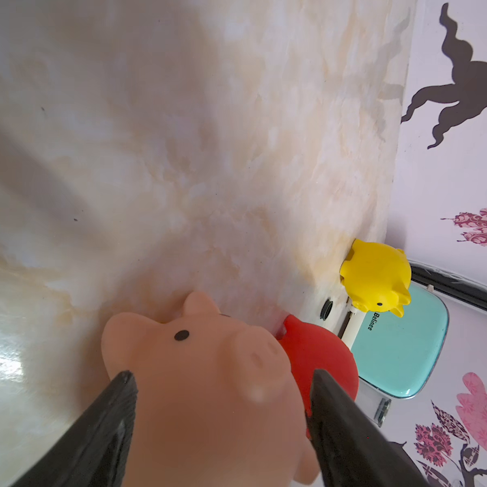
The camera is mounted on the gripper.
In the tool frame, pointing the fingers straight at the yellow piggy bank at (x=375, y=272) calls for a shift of 10.3 inches right and 6.8 inches down.
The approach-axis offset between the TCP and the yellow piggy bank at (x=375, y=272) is 12.5 inches.
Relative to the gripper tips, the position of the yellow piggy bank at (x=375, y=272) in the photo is higher.
